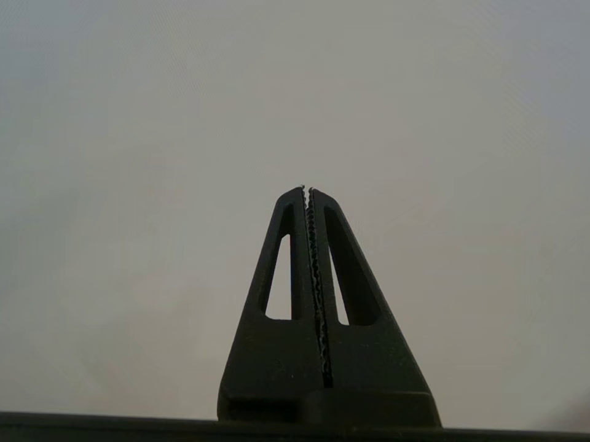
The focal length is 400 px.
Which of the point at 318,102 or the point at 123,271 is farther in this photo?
the point at 123,271

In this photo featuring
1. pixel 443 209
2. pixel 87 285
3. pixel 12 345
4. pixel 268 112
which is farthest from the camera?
pixel 12 345

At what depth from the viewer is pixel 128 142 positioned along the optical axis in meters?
0.214

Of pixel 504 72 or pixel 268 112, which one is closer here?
pixel 268 112

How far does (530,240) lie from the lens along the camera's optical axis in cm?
32.7

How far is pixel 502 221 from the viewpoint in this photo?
0.301m

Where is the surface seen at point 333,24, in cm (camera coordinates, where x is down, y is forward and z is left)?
(-12.0, 24.3, -2.3)

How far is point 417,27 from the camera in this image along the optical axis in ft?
0.868

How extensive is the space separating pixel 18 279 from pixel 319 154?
258 millimetres

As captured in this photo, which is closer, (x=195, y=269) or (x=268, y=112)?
(x=268, y=112)

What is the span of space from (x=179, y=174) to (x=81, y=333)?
0.206 metres

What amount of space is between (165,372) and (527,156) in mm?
355

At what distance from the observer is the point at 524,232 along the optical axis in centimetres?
32.2

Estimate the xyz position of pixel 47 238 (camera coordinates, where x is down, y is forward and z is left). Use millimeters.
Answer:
(12, 265, 174)

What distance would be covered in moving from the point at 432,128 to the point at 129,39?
0.189m

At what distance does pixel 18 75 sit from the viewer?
7.59 inches

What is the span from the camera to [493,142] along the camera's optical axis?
284 millimetres

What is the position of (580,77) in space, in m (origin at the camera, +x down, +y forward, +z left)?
(-0.107, 0.310, -0.212)

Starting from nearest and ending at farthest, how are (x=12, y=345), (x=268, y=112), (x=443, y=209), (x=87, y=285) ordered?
(x=268, y=112) → (x=443, y=209) → (x=87, y=285) → (x=12, y=345)

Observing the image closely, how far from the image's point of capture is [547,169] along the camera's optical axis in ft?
1.015

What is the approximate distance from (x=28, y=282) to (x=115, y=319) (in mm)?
73

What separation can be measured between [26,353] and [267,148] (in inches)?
13.11

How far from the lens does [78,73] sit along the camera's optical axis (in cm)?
19.1
